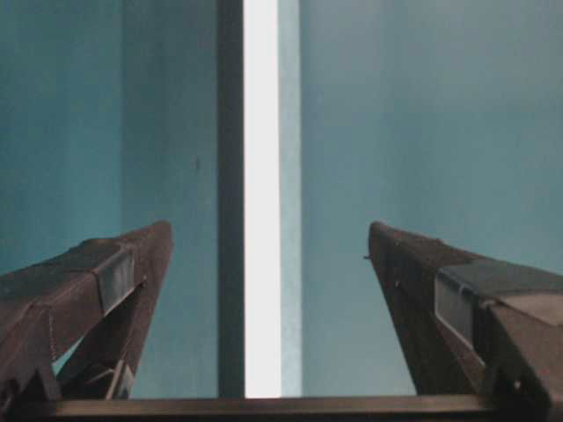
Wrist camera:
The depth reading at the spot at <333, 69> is 31.1 cm.
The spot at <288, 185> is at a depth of 30.2 cm.
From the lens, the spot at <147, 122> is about 31.0 cm away.
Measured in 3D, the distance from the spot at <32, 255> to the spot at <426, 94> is 23.0 cm.
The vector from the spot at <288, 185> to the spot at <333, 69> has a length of 7.0 cm.
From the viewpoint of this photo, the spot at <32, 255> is 30.0 cm away.
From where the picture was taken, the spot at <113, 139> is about 30.9 cm away.
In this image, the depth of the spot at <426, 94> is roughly 30.6 cm.
